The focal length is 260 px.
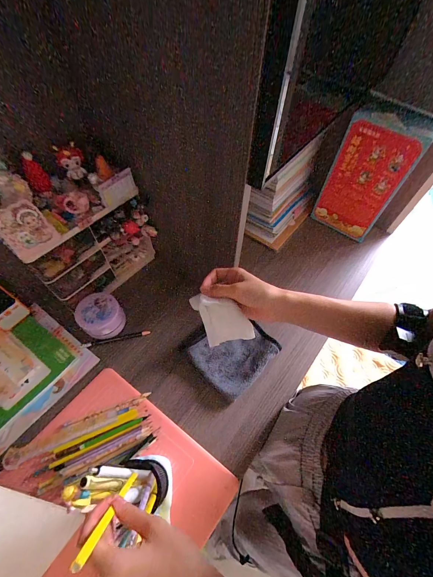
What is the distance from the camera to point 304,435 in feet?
1.10

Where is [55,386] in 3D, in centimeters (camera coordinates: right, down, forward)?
(-30.6, 19.0, 47.0)

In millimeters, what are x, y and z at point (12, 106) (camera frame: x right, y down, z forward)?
(-287, -250, 401)

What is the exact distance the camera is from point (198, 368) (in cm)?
48.1

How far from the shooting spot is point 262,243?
2.267ft

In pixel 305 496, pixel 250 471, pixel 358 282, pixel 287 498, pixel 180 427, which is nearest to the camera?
pixel 305 496

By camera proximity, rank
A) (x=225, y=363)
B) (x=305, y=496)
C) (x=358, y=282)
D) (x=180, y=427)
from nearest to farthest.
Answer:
(x=305, y=496) → (x=180, y=427) → (x=225, y=363) → (x=358, y=282)

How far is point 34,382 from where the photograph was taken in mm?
458

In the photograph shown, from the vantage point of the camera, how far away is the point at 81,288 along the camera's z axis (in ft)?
1.68

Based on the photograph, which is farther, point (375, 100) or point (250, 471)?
point (375, 100)

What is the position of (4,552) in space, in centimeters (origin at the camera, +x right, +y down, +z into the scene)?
(-27.5, 34.3, 29.2)

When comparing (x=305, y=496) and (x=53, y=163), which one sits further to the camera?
(x=53, y=163)

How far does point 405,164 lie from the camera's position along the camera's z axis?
1.829ft

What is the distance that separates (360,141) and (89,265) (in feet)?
1.97

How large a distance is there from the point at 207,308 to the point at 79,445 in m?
0.32

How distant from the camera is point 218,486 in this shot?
0.38 meters

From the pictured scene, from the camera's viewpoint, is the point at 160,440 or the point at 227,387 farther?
the point at 227,387

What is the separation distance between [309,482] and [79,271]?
50.6cm

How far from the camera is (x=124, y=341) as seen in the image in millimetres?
521

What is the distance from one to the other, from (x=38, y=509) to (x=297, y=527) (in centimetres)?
34.6

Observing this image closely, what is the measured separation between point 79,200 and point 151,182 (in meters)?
0.12

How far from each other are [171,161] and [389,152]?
44.2cm

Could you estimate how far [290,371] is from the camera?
49.3 centimetres
